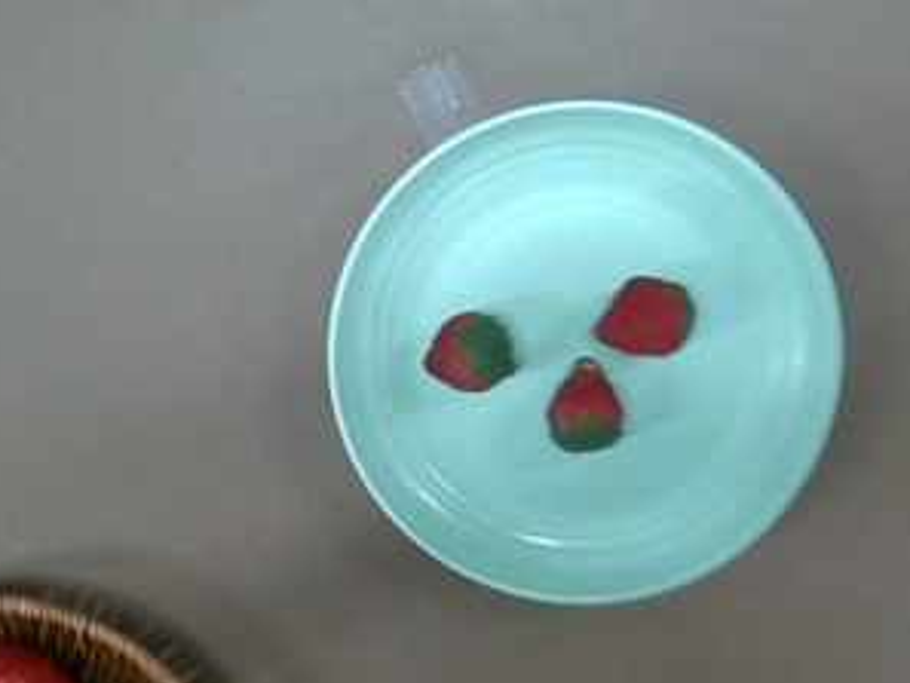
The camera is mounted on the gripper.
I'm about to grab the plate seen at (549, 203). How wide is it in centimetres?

20

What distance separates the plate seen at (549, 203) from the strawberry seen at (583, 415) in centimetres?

8

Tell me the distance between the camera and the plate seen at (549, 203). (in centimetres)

46

